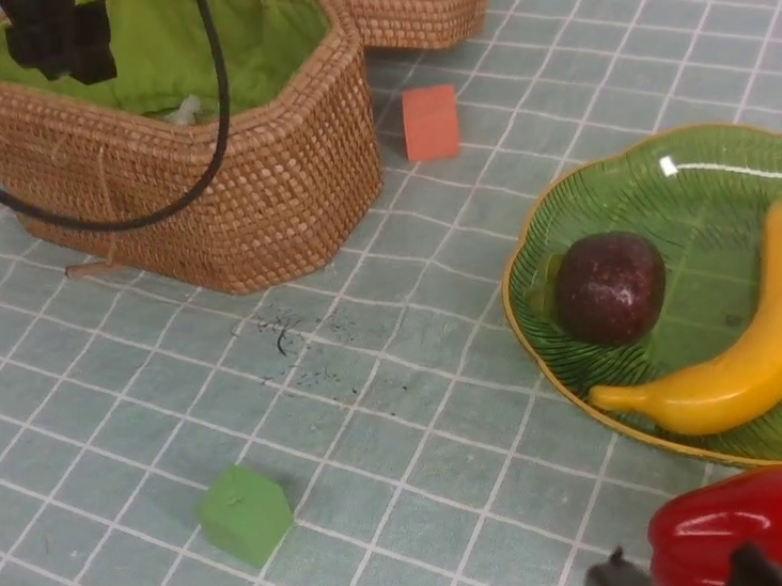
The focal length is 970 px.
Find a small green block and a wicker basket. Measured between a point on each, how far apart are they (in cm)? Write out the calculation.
Small green block: at (241, 510), depth ≈ 50.3 cm
Wicker basket: at (94, 161), depth ≈ 58.7 cm
Offset across the image ≈ 22.3 cm
Depth offset = 58.7 − 50.3 = 8.4 cm
Total distance = √(offset across the image² + depth offset²) = √(22.3² + 8.4²) = 23.8 cm
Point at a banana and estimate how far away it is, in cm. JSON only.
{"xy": [706, 398], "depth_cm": 47.3}
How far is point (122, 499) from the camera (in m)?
0.565
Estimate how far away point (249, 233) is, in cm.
58.7
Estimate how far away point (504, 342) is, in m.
0.578
